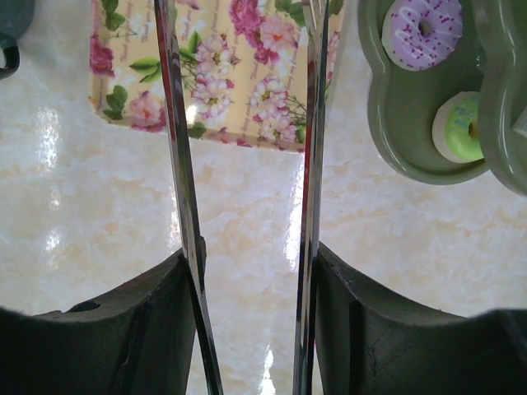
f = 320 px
Tell me the sideways distance I'd have to cover to line up with the purple doughnut at (422, 29).
[a] 15.0cm to the right [b] 15.0cm to the left
[a]
What's the along-axis gap between the gripper tips and the green doughnut at (454, 127)?
[a] 16.8cm [b] 29.5cm
[a]
What depth would a depth sensor at the camera report for the purple doughnut at (422, 29)?
[a] 29.3cm [b] 16.8cm [c] 9.6cm [d] 5.5cm
[a]
To center the gripper on the green doughnut at (454, 127), go left or right?
[a] right [b] left
[a]
